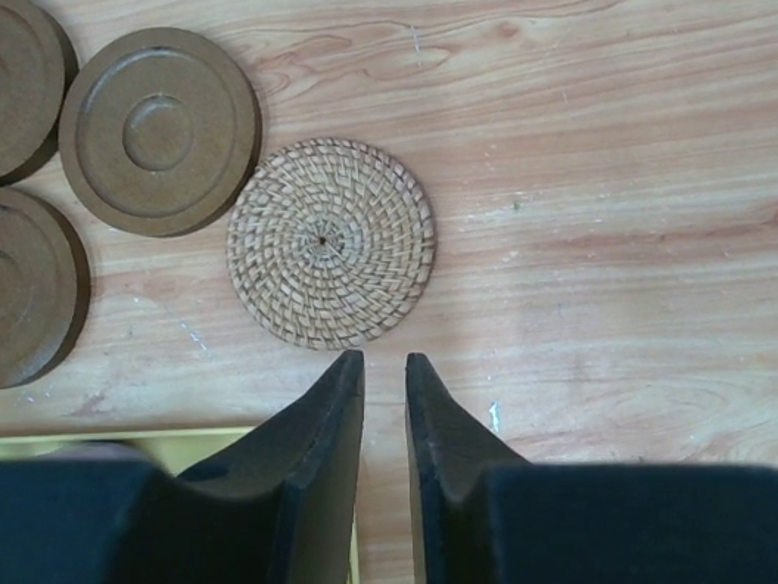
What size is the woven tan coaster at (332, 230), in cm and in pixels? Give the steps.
Actual span ≈ 10.7 cm
Edge pixels: (331, 139), (331, 348)
Span in the image = 348 - 139 = 209 px
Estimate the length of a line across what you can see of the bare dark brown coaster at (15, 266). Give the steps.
Actual span ≈ 10.3 cm
Edge pixels: (15, 190), (15, 384)
Span in the image = 384 - 190 = 194 px
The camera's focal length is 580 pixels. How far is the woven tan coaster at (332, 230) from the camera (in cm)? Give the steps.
Depth = focal length · actual span / span in the image = 580 · 10.7 / 209 = 29.7 cm
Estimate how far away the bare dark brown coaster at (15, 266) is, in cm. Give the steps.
Depth = focal length · actual span / span in the image = 580 · 10.3 / 194 = 30.8 cm
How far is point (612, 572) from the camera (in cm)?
3.0
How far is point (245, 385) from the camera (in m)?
0.296
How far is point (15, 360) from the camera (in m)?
0.303
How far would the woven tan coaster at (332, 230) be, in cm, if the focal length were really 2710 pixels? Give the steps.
Depth = focal length · actual span / span in the image = 2710 · 10.7 / 209 = 138.7 cm
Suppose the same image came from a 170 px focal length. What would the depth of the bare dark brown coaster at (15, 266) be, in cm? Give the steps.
Depth = focal length · actual span / span in the image = 170 · 10.3 / 194 = 9.0 cm
